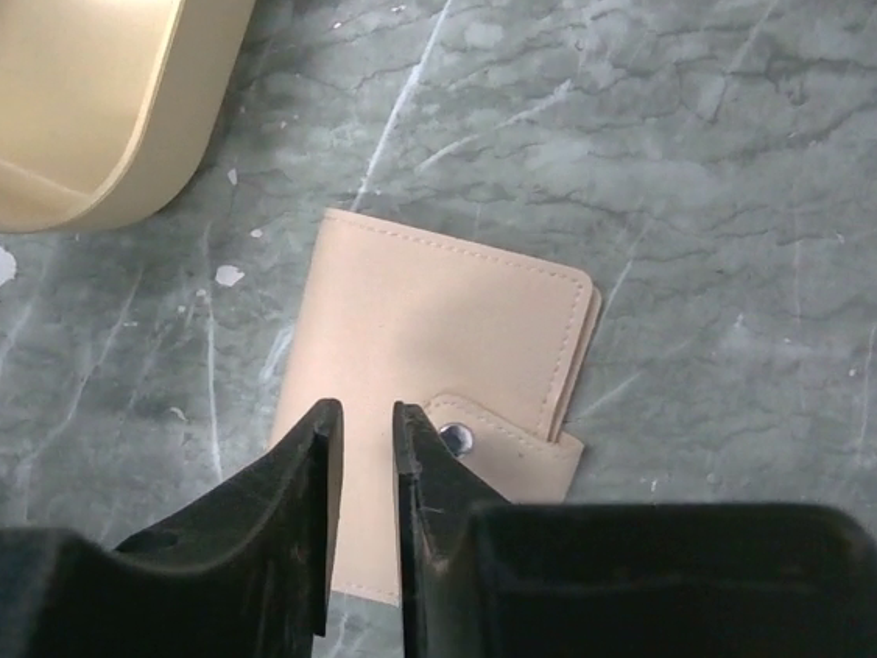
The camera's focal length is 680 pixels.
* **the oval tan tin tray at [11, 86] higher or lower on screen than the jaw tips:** higher
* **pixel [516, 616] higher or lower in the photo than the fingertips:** lower
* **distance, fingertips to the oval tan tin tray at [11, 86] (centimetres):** 15.3
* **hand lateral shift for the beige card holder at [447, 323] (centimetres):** right by 2.1
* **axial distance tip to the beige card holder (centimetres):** 4.4
